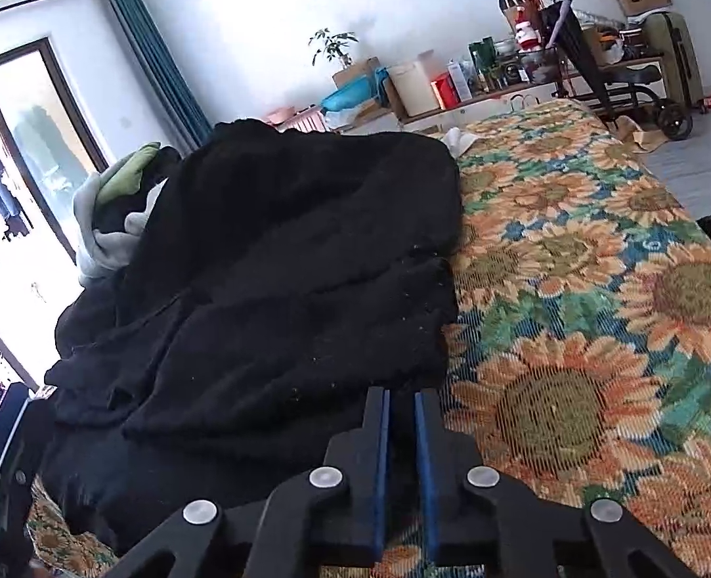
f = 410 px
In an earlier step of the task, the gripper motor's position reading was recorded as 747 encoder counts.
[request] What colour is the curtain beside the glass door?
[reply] The curtain is teal.
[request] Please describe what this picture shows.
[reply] A gripper is positioned before a black cloth spread over a floral-patterned surface, with assorted household items along the wall behind it.
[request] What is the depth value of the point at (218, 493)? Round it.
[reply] 16 centimetres
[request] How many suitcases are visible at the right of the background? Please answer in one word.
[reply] One
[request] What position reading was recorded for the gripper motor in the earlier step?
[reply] 747 encoder counts
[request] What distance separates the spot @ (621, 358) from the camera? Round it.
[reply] 13 centimetres
